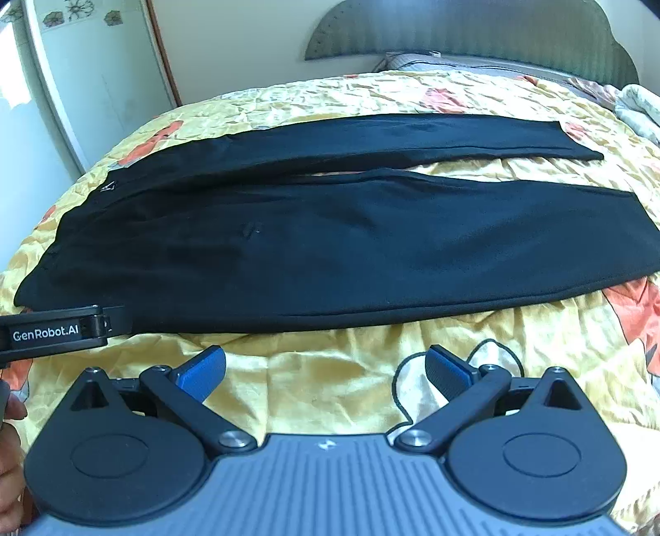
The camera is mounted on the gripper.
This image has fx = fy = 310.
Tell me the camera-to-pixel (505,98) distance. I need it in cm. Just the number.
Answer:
48.6
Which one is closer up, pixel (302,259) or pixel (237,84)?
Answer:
pixel (302,259)
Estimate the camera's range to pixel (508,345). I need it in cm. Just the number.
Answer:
15.6
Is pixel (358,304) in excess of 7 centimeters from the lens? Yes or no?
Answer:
Yes
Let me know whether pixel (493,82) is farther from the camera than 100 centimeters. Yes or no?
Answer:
No
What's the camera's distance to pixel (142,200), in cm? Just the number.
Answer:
27.2
